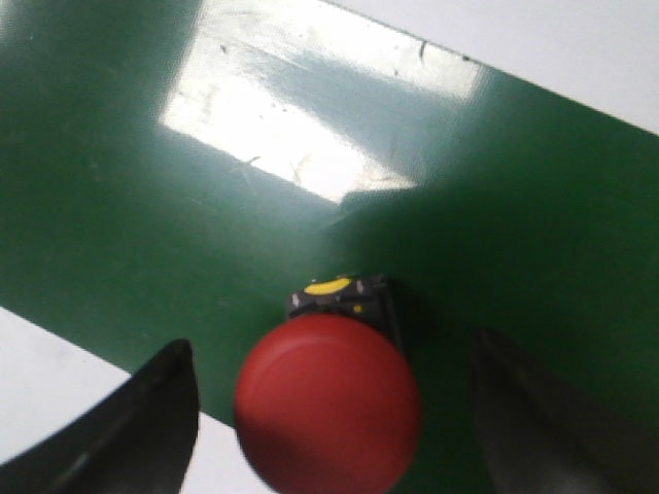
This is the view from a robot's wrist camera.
> At what distance from the camera does the green conveyor belt @ 155,205 appear? Give it in mm. Just the number.
185
> How far is the red button @ 326,403 from the green conveyor belt @ 155,205? Give it in mm. Just the number.
111
> What is the direct line distance between point 412,340 and point 391,329? Give it in mm. Just the number.
39
> Guess how far point 573,73 is from the lens. Give it in mm. Just the number.
195
> Is point 265,227 at a shallower depth than the red button @ 326,403? (Y/N)
N.
> farther from camera: point 391,329 than point 412,340? (Y/N)
N.
> How far does the camera sit from point 19,253? Give it in mm. Just the number.
194
